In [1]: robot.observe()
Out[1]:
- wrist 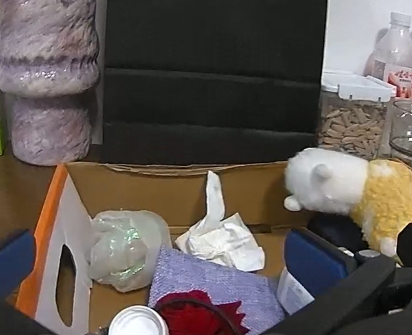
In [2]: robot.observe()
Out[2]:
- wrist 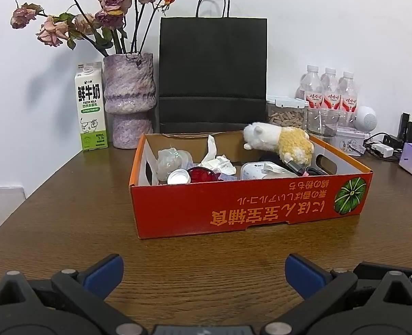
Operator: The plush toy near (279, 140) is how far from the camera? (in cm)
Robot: Somewhere near 44.1 cm.
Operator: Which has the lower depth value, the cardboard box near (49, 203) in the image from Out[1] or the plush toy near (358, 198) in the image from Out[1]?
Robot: Should be the cardboard box.
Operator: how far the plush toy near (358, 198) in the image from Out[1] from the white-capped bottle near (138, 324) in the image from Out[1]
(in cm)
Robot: Looks like 20.0 cm.
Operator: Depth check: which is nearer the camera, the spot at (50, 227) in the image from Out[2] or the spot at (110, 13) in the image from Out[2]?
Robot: Going with the spot at (50, 227) in the image from Out[2].
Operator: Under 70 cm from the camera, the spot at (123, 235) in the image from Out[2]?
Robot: Yep.
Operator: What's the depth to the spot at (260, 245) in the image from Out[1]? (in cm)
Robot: 35.3 cm.
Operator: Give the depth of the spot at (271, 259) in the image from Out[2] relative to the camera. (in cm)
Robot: Roughly 25.9 cm.
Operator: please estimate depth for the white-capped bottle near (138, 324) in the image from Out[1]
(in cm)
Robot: I'd estimate 19.0 cm.
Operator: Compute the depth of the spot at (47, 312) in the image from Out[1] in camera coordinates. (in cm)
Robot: Roughly 18.2 cm.
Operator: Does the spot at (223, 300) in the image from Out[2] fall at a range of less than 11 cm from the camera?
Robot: Nope.
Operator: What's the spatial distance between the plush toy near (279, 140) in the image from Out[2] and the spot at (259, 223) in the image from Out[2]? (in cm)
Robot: My estimate is 18.9 cm.
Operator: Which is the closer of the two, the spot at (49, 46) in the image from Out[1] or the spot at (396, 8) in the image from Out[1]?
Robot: Going with the spot at (49, 46) in the image from Out[1].
